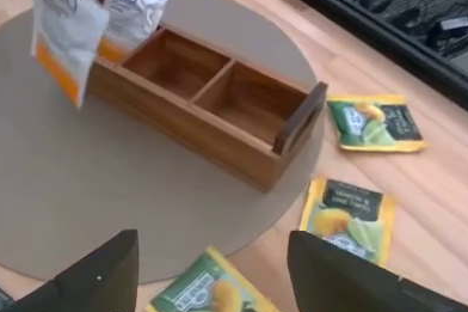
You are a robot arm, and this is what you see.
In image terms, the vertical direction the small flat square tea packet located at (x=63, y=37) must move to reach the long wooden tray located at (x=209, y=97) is down.
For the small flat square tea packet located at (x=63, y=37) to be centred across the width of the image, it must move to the right.
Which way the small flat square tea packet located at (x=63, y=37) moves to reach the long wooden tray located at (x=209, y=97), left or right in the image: right.
